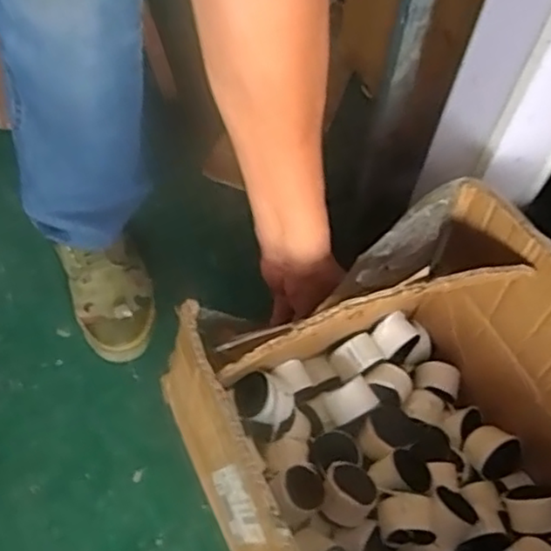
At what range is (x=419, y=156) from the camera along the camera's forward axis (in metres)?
0.860

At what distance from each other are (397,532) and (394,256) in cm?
25.2

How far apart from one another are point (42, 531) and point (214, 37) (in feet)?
1.932

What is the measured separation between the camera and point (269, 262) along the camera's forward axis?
0.590 metres

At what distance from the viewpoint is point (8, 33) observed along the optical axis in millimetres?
557

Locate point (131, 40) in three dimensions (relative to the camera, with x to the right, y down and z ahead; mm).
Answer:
(-114, -177, 545)

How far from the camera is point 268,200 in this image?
53.3cm

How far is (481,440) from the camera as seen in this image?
28.23 inches

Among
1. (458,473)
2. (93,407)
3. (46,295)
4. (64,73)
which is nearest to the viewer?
(64,73)

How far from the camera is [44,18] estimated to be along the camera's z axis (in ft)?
1.659

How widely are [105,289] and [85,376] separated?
4.67 inches

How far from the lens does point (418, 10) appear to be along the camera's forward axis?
26.71 inches

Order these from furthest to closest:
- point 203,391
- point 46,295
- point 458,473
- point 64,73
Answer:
1. point 46,295
2. point 458,473
3. point 64,73
4. point 203,391

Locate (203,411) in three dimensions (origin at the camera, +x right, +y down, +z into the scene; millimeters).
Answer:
(-56, 107, 495)

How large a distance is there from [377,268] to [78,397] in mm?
470

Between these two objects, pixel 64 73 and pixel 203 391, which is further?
pixel 64 73

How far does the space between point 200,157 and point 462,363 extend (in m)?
0.489

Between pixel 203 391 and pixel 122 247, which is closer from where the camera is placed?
pixel 203 391

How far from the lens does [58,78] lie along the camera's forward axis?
1.829ft

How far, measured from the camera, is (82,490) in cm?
76.4

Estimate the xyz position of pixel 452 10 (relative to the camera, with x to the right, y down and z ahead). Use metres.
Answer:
(0.200, -0.292, 0.829)

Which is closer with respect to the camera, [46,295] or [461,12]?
[461,12]

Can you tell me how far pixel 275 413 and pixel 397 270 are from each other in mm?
205
